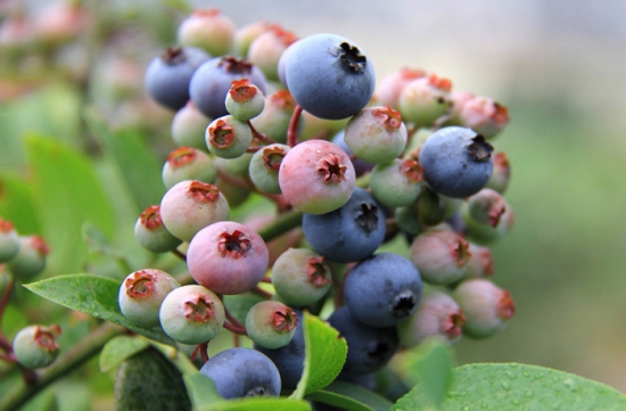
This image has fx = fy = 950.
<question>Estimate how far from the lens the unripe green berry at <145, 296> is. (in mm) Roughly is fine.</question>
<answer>The depth is 163 millimeters.</answer>
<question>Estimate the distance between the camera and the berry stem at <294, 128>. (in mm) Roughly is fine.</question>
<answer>I'd say 181 millimeters.</answer>
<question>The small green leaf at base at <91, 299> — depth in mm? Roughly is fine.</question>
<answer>Roughly 168 millimeters from the viewpoint.</answer>
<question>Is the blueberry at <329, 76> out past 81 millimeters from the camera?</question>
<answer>yes</answer>
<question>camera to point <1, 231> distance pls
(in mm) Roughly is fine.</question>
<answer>Maybe 196 millimeters.</answer>
